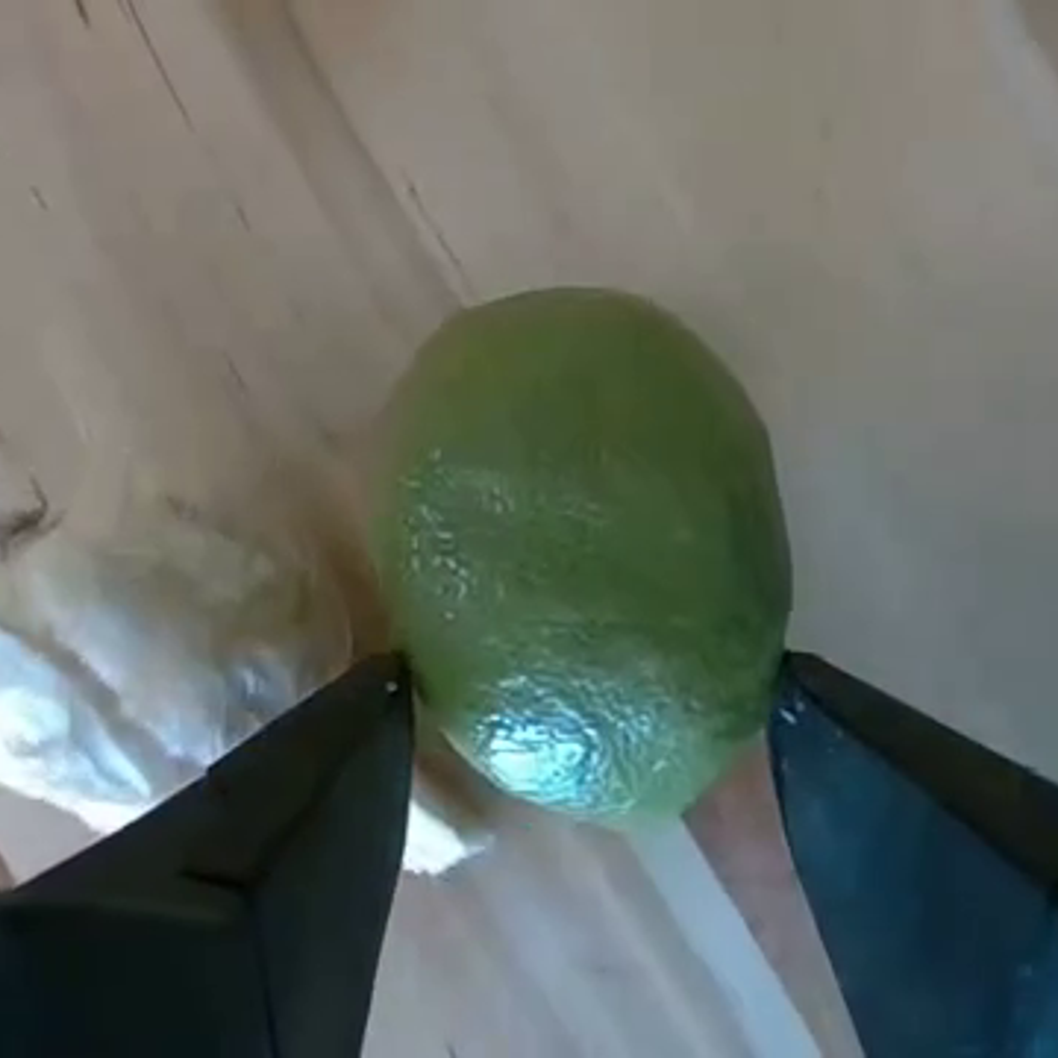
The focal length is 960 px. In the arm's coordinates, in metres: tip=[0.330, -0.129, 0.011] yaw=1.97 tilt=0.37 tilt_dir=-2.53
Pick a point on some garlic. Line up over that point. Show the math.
Garlic: at (145, 633)
Going straight down, the gripper lands at: (602, 702)
Error right in the picture: about -0.047 m
Error up in the picture: about 0.009 m
Picture right, in the arm's axes = (cos(yaw), sin(yaw)) = (cos(1.97), sin(1.97)) = (-0.389, 0.921)
Picture up, in the arm's axes = (-sin(yaw), cos(yaw)) = (-0.921, -0.389)
Move = error right * picture right + error up * picture up = -0.047 * (-0.389, 0.921) + 0.009 * (-0.921, -0.389) = (0.010, -0.047) m
New position = tip + move = (0.330, -0.129) + (0.010, -0.047) = (0.340, -0.176) m
Distance to move = sqrt(0.010^2 + (-0.047)^2) = 0.048 m
Already lined up (within 0.02 m)? 0.048 >= 0.02, so no
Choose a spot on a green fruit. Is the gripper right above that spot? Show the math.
Green fruit: at (583, 545)
Going straight down, the gripper lands at: (602, 702)
Error right in the picture: about -0.002 m
Error up in the picture: about 0.018 m
Picture right, in the arm's axes = (cos(yaw), sin(yaw)) = (cos(1.97), sin(1.97)) = (-0.389, 0.921)
Picture up, in the arm's axes = (-sin(yaw), cos(yaw)) = (-0.921, -0.389)
Move = error right * picture right + error up * picture up = -0.002 * (-0.389, 0.921) + 0.018 * (-0.921, -0.389) = (-0.016, -0.009) m
New position = tip + move = (0.330, -0.129) + (-0.016, -0.009) = (0.314, -0.138) m
Distance to move = sqrt((-0.016)^2 + (-0.009)^2) = 0.018 m
Lined up (within 0.02 m)? 0.018 < 0.02, so yes
